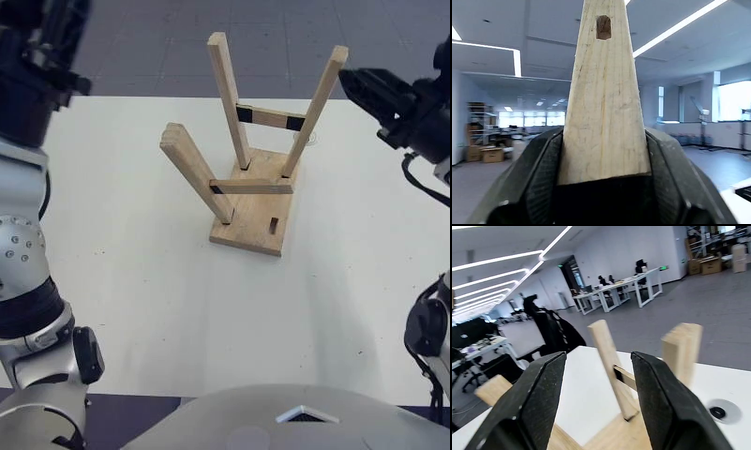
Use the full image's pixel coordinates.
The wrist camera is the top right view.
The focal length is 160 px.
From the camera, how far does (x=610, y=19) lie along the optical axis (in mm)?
116

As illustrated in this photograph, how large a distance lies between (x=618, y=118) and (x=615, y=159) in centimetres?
2.1

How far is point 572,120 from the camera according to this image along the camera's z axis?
8.3 centimetres

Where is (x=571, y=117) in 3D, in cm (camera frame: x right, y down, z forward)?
(-1.5, 0.3, 8.4)

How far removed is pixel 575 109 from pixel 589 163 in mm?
29

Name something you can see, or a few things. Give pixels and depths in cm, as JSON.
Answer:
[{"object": "loose wooden leg", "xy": [604, 82], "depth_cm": 9.2}]

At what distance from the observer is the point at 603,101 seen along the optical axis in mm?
87

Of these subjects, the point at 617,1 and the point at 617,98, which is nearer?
the point at 617,98

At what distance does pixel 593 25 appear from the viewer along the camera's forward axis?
0.115 m

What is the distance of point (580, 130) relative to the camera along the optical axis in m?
0.080

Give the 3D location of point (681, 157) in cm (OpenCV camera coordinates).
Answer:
(3.0, 1.7, 6.0)

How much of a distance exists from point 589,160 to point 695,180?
0.042 metres

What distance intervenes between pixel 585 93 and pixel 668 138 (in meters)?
0.048

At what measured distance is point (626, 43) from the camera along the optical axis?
105mm

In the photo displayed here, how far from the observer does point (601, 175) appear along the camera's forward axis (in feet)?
0.225

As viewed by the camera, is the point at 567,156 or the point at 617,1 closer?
the point at 567,156

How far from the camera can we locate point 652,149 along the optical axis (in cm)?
6.9

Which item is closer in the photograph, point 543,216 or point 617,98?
point 543,216
